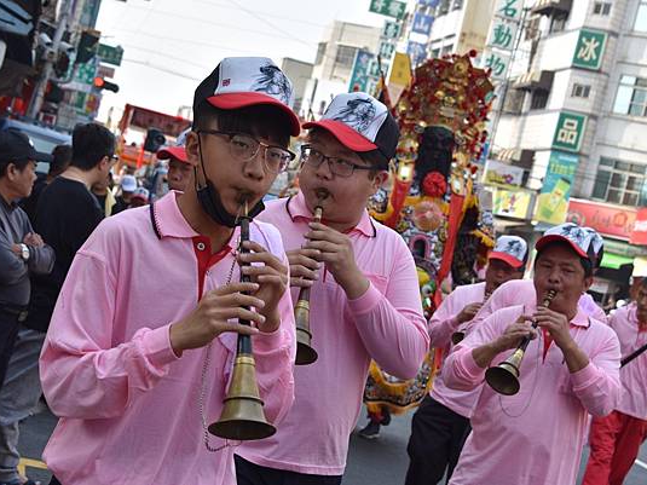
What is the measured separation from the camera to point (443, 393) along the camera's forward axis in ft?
21.7

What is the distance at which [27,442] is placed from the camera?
7.23 m

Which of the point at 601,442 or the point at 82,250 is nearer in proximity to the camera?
the point at 82,250

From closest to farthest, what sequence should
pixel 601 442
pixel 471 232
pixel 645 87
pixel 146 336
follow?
pixel 146 336, pixel 601 442, pixel 471 232, pixel 645 87

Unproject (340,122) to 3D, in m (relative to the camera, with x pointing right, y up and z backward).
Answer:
(0.07, 0.46, -4.05)

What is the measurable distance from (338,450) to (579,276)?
1.50 m

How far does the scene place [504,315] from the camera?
4891mm

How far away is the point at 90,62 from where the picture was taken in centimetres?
3407

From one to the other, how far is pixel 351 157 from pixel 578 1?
1739 inches

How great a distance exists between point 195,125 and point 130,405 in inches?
30.2

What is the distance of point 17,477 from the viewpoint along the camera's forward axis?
19.4 feet

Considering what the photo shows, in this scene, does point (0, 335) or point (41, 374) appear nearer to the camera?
point (41, 374)

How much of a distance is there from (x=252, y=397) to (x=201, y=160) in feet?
2.18

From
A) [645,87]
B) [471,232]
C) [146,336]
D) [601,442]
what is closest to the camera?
[146,336]

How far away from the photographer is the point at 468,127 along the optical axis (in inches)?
373

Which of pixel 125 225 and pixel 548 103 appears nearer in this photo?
pixel 125 225

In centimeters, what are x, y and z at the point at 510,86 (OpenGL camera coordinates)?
(902, 750, -5055)

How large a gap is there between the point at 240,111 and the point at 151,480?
3.19 feet

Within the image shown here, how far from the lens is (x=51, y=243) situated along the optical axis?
6354 mm

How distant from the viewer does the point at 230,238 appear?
111 inches

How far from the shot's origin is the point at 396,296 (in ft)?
13.4

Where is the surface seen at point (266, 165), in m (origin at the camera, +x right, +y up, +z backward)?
(-0.15, 0.21, -2.79)

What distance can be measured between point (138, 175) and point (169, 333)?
97.4ft
